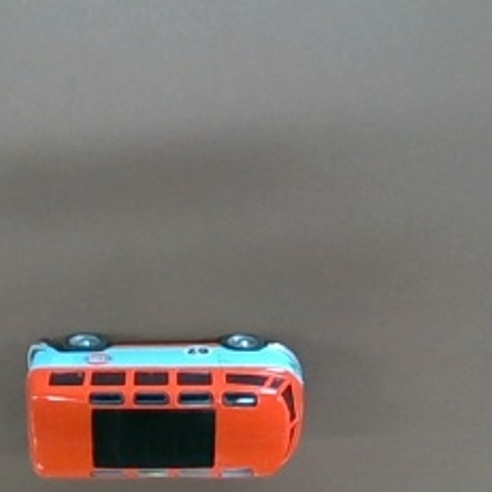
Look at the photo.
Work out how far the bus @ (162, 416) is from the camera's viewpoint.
0.340 m

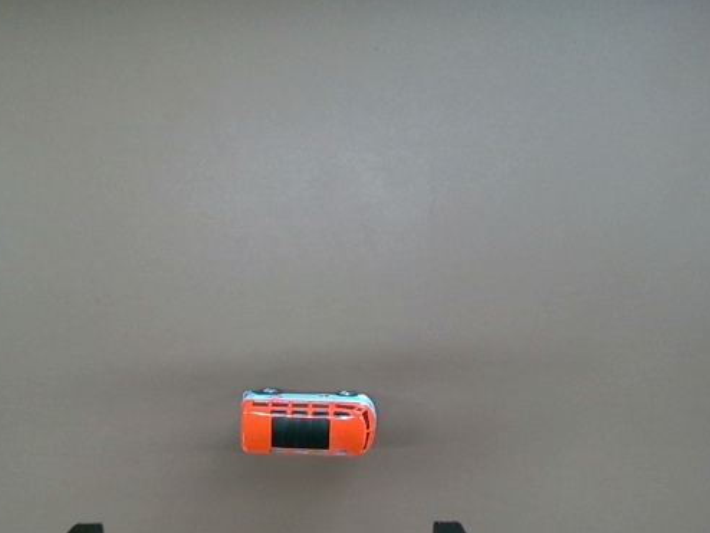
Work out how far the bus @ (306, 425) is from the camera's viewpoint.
0.481 m

